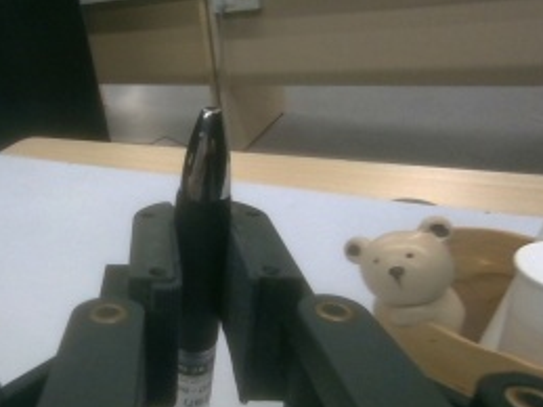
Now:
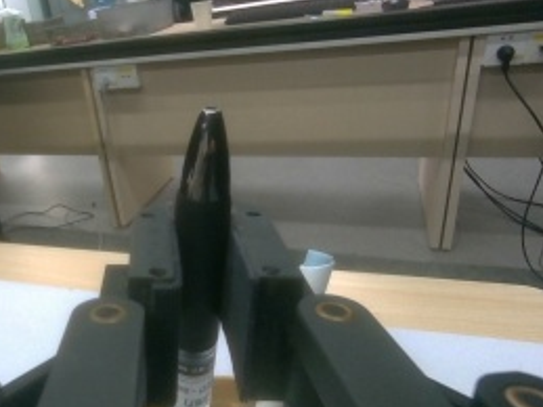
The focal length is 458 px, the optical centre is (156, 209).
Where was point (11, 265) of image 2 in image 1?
[153, 162]
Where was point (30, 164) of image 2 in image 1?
[135, 98]
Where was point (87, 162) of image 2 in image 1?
[197, 93]
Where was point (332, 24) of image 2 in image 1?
out of view
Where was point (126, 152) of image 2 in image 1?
[240, 81]
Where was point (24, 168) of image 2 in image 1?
[129, 102]
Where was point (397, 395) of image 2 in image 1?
on the gripper
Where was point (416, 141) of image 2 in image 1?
out of view
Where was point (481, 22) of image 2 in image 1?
out of view
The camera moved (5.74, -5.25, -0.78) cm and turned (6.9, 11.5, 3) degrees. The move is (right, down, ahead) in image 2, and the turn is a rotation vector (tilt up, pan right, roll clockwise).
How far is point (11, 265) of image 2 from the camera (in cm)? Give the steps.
In image 1: (153, 162)
Lens distortion: small
With the camera's turn undone = (153, 162) rotated by (-6.9, -11.5, -3) degrees = (59, 220)
Disparity in x = 59 - 11 = 48 px
Pixels from centre = 59 - 156 = -97 px
Depth = (focal length * move right - pixels from centre * move ahead) / disparity = (458 * 5.74 - (-97) * (-0.78)) / 48 = (2628.92 - 75.66) / 48 = 2553.26 / 48 = 53.2 cm
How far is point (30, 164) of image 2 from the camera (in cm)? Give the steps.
In image 1: (135, 98)
Lens distortion: small
With the camera's turn undone = (135, 98) rotated by (-6.9, -11.5, -3) degrees = (38, 156)
Disparity in x = 38 - 30 = 8 px, too small to triangulate
Depth ≈ 282.6 cm
